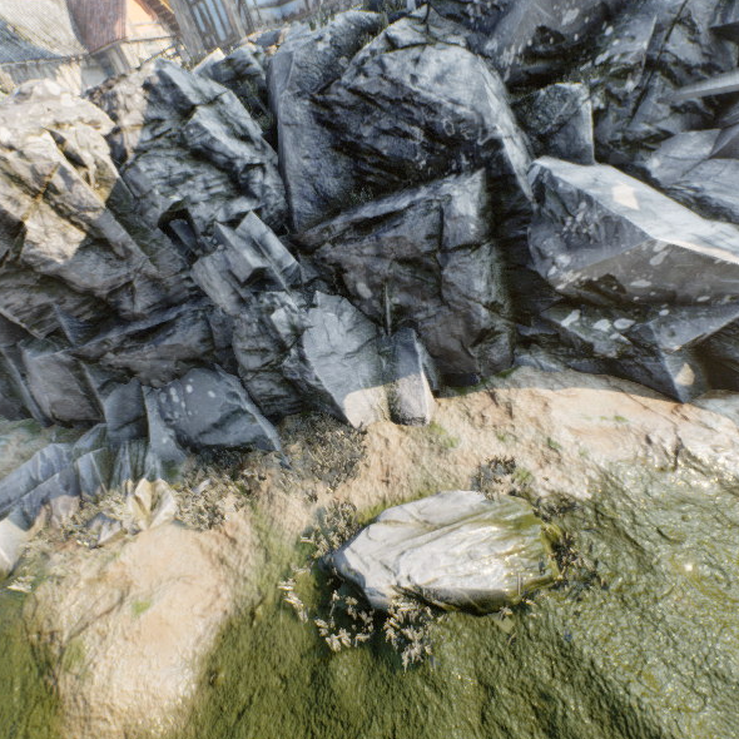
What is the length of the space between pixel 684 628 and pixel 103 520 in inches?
429

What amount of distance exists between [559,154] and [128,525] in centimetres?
1272

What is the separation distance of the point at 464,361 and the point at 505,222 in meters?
3.32

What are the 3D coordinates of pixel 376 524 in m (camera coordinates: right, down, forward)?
(0.14, 3.06, 7.87)

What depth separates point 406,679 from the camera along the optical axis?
6077mm

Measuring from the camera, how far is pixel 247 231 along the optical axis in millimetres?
9062

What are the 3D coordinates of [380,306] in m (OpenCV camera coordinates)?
(0.27, -1.53, 9.75)

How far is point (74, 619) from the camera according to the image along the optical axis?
7.53 meters

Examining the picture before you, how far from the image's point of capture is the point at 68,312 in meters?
9.84

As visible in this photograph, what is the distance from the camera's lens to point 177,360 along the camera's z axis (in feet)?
33.6

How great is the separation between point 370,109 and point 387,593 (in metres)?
9.70

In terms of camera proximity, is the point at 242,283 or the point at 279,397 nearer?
the point at 242,283

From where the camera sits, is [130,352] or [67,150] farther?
[130,352]

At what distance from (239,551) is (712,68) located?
1531 cm

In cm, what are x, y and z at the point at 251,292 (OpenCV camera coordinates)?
(-271, -177, 933)

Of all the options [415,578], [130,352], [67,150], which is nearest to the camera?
[415,578]

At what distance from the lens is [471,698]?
19.1 feet

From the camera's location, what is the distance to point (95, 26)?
22.7 meters

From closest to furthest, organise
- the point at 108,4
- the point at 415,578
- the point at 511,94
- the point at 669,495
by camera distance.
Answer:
the point at 415,578 < the point at 669,495 < the point at 511,94 < the point at 108,4

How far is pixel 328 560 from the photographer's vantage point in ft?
25.0

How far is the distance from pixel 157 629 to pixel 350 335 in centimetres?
694

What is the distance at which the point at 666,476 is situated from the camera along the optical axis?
7855 millimetres

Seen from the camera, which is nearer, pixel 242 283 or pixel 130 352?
pixel 242 283
